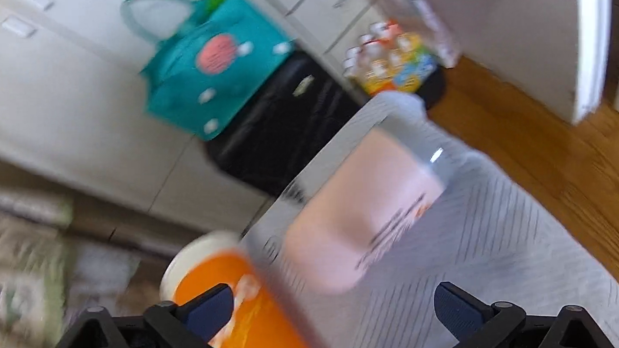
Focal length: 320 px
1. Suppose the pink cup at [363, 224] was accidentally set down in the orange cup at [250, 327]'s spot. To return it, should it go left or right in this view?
right
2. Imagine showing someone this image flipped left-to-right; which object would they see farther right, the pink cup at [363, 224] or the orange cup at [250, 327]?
the orange cup
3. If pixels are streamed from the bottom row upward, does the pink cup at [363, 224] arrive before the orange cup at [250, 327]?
no
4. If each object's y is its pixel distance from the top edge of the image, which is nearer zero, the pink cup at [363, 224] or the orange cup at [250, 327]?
the pink cup
